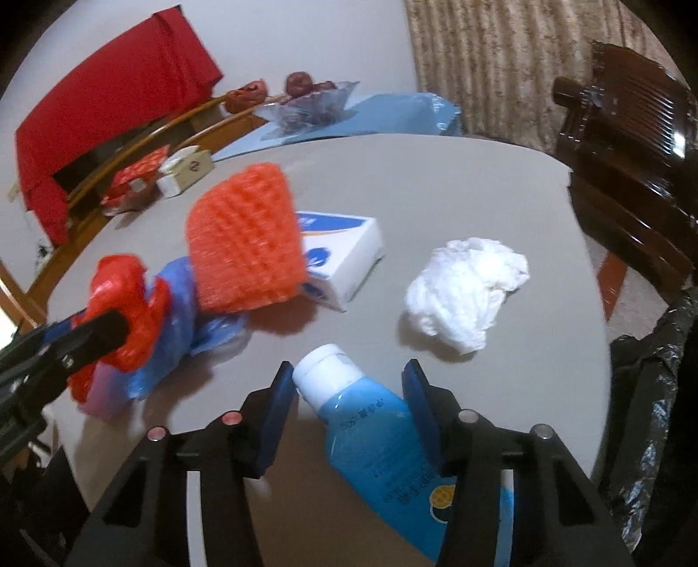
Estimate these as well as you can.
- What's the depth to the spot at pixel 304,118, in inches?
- 20in.
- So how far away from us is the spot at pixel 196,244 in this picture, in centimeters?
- 14cm.
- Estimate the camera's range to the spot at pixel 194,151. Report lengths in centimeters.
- 48cm.
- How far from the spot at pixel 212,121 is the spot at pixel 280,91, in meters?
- 0.51m.
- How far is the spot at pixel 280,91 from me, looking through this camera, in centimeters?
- 128cm.
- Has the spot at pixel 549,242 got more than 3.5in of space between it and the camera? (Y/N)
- Y.
